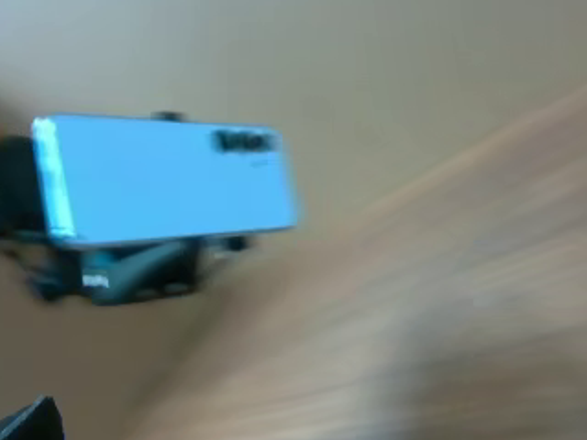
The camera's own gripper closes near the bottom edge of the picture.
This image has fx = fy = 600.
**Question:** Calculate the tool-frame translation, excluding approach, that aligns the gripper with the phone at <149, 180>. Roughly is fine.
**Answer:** The alignment correction needed for the phone at <149, 180> in the tool frame is 11 cm left and 4 cm down.

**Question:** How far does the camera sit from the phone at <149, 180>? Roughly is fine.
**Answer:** Seen from the camera, the phone at <149, 180> lies at a depth of 32 cm.

